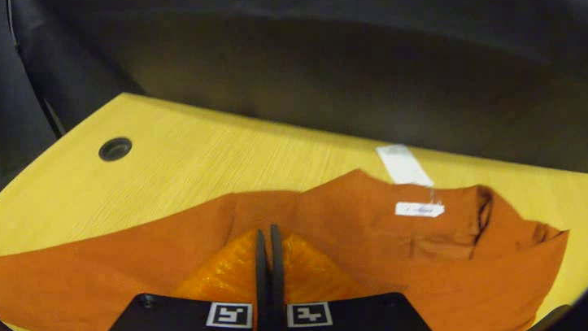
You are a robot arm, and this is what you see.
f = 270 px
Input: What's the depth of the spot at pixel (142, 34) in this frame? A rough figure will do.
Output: ~25 centimeters
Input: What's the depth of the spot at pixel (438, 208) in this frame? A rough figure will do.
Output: ~26 centimeters
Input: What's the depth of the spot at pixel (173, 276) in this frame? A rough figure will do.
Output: ~20 centimeters
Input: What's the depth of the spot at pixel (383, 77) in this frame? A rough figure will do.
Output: ~25 centimeters
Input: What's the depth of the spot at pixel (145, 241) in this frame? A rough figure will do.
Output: ~22 centimeters
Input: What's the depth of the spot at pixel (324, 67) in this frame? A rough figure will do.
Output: ~25 centimeters
